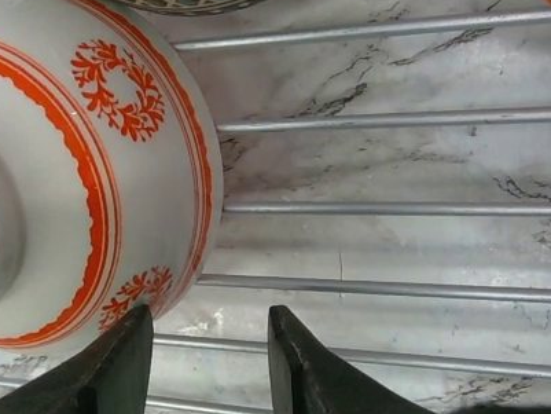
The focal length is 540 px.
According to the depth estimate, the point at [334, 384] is 8.8 cm from the camera.
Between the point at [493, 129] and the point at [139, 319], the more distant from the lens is the point at [493, 129].
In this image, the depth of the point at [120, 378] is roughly 10.4 cm.
